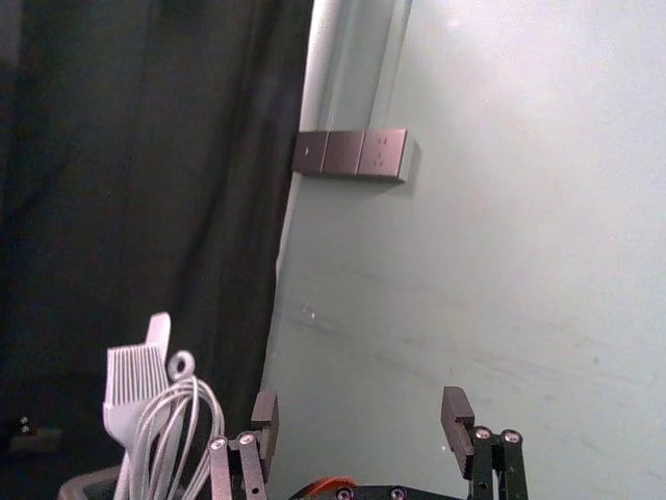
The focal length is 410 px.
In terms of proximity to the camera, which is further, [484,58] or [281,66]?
[281,66]

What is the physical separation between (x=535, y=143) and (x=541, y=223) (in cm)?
12.7

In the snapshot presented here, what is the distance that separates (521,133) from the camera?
64.5 centimetres

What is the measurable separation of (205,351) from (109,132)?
46.0 cm

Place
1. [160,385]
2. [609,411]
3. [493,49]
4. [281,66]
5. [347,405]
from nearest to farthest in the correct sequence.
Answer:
[160,385]
[609,411]
[493,49]
[347,405]
[281,66]

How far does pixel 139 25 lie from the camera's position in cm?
70.1

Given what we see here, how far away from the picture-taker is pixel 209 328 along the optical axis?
85.5 centimetres

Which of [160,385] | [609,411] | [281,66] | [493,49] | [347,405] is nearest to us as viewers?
[160,385]

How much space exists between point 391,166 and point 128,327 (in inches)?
22.76

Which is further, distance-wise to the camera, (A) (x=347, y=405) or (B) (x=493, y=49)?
(A) (x=347, y=405)

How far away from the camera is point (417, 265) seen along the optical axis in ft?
2.393

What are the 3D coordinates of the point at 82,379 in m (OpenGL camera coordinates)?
(-0.453, -0.234, -0.737)

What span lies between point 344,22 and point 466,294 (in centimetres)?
63.5

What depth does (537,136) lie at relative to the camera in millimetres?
631

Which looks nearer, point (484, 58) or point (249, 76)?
point (484, 58)

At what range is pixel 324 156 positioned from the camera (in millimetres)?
819

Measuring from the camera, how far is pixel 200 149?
792 millimetres

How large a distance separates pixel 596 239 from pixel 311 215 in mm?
523

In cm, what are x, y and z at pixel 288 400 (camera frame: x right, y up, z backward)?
(-9.3, -31.9, -87.4)

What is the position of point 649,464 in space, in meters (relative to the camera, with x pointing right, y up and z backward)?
(0.403, -0.270, -0.517)

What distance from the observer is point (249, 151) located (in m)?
0.847

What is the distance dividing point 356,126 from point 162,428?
0.711m

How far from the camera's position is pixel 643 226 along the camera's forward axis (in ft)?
1.781
